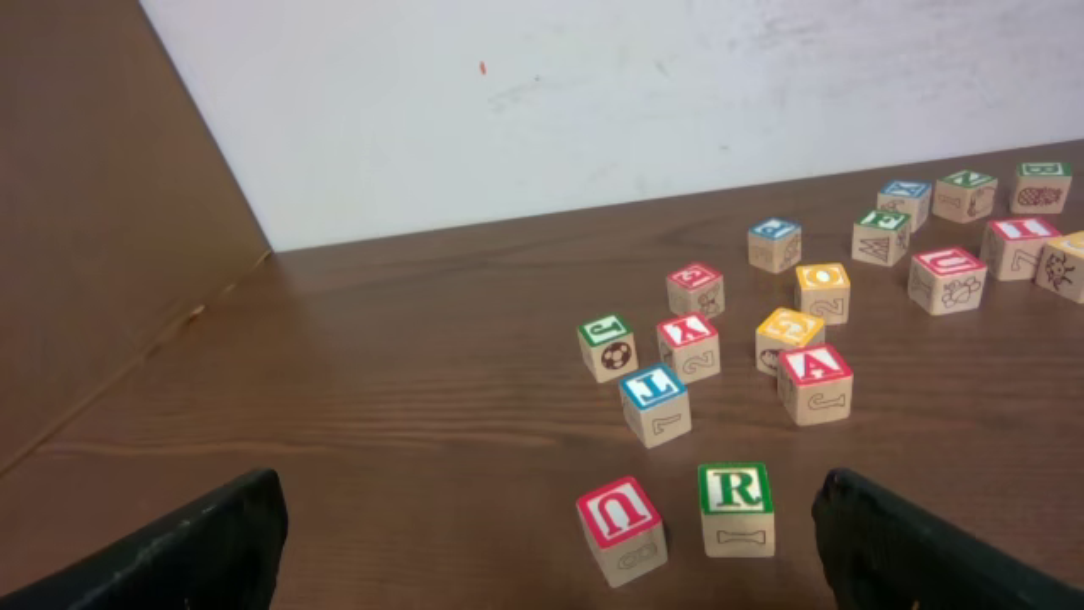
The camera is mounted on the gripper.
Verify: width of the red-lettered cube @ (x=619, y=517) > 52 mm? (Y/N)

N

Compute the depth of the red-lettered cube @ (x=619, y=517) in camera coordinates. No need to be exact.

24 cm

